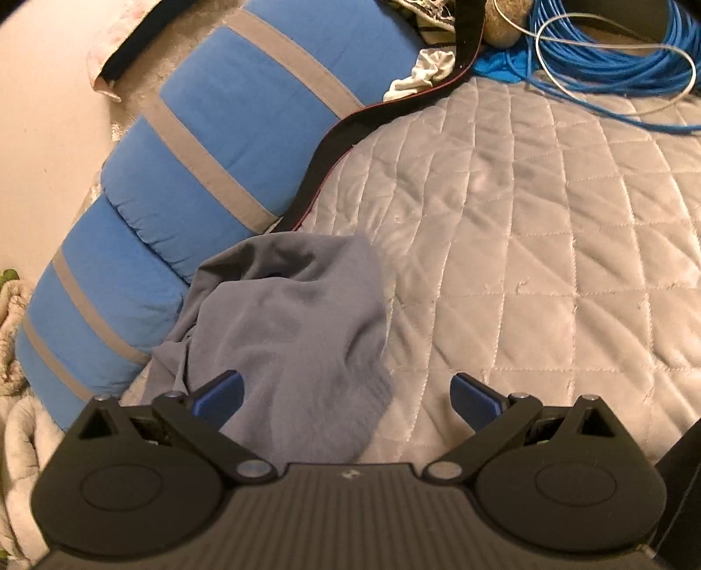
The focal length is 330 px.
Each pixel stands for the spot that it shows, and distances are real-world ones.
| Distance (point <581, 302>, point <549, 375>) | 5 cm |
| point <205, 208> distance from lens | 47 cm |
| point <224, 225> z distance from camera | 49 cm |
